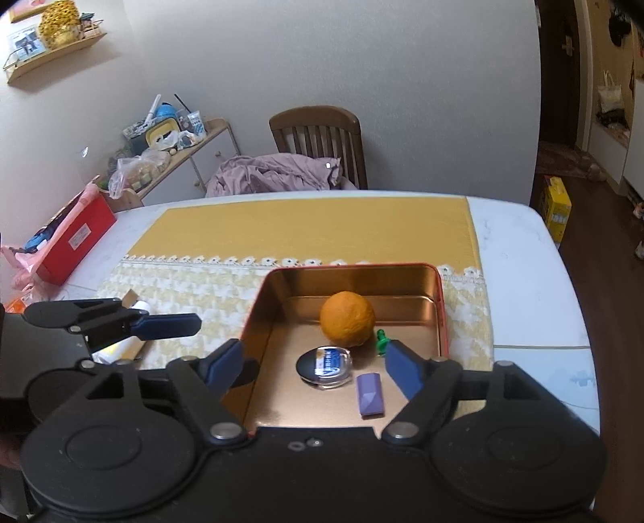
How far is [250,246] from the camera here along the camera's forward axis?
47.4 centimetres

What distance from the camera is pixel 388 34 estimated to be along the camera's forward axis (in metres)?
0.750

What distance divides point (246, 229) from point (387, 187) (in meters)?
0.867

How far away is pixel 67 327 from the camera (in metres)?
0.134

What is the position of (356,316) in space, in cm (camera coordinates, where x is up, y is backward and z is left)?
(-3.6, -26.7, -3.7)

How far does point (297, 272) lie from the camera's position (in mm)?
322

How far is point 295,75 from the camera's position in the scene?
3.113 ft

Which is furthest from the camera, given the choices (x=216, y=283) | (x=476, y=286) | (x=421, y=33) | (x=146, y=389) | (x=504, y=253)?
(x=421, y=33)

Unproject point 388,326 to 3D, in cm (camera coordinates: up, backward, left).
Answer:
(-5.4, -30.9, -7.7)

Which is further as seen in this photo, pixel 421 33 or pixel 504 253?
pixel 421 33

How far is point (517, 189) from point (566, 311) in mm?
1012

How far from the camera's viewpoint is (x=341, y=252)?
413 mm

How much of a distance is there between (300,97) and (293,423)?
3.683ft

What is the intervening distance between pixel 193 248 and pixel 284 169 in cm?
61.6

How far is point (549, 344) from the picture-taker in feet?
0.792

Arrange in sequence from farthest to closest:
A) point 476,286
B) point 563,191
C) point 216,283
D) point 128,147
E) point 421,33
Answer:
point 563,191 → point 128,147 → point 421,33 → point 216,283 → point 476,286

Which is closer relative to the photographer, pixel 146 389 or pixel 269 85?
pixel 146 389

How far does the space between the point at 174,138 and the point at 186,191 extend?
266 millimetres

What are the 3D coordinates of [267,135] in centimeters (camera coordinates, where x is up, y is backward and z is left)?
(59.8, -117.1, 20.7)

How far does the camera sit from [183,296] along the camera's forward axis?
1.406ft

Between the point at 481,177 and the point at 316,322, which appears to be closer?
the point at 316,322

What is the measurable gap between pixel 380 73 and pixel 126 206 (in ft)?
3.172

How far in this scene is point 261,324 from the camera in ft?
1.013
